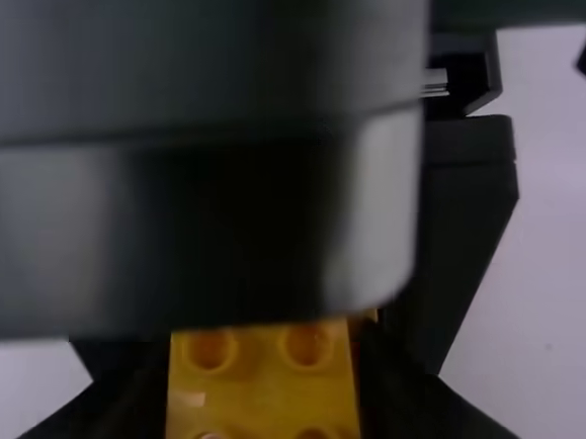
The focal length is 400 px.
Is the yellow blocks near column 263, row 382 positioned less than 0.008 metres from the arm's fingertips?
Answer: No.
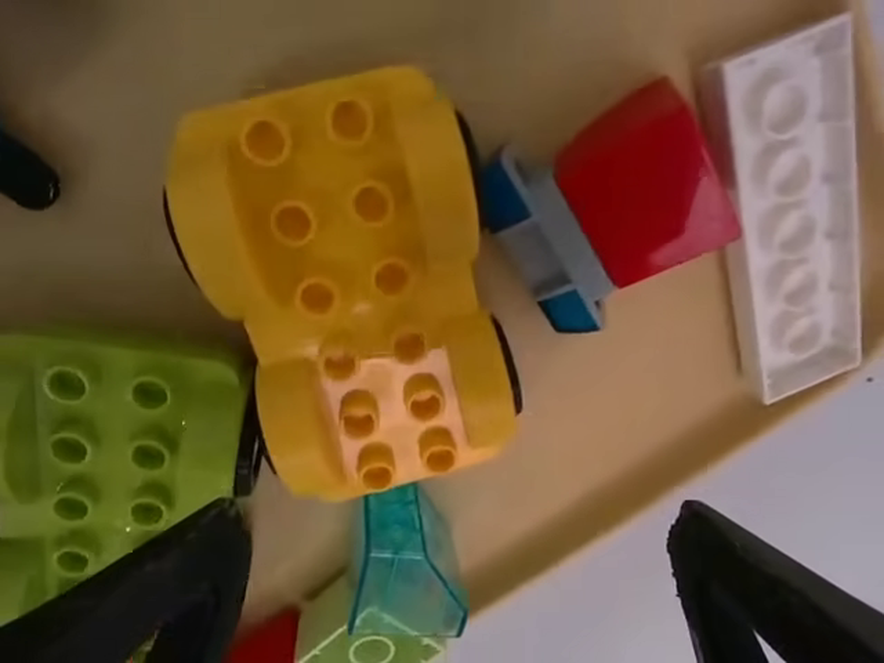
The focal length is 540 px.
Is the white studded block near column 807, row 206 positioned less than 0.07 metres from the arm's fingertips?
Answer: No.
